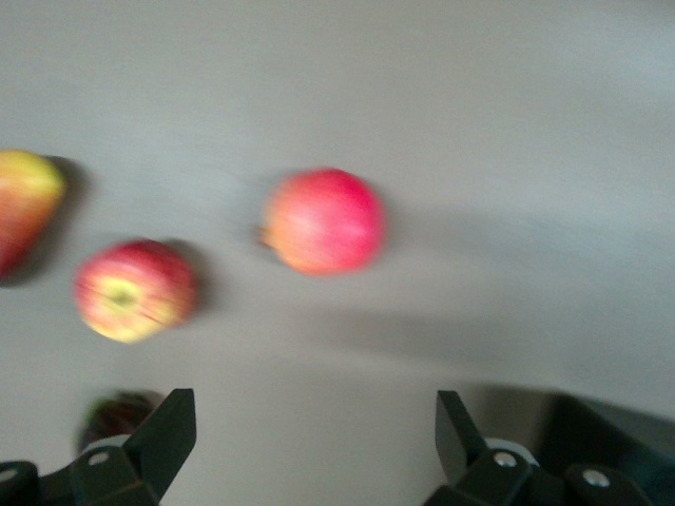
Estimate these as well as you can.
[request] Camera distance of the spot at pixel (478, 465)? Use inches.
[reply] It's 4.0 in away.
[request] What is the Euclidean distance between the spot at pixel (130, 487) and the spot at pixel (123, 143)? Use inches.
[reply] Roughly 11.5 in.
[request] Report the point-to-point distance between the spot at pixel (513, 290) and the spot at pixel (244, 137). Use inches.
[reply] It's about 9.6 in.
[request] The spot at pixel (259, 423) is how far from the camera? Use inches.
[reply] 13.5 in.
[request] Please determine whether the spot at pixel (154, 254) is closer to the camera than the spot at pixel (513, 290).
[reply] Yes
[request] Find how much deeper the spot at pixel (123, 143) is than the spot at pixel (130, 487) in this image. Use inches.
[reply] Estimated 8.9 in.
